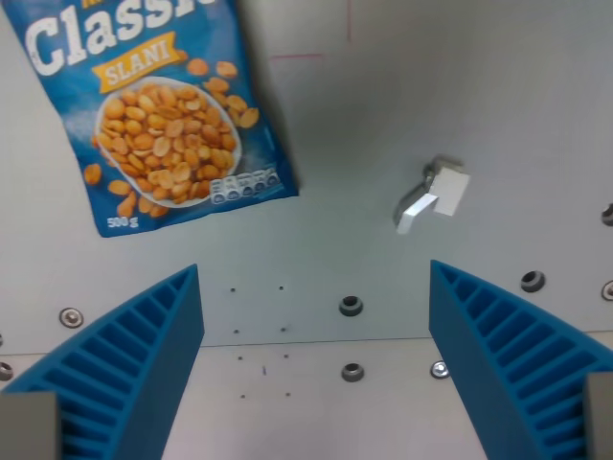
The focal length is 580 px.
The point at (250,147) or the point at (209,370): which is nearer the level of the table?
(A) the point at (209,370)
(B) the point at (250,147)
(A)
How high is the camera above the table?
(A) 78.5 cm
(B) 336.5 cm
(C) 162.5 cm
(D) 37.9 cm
(D)
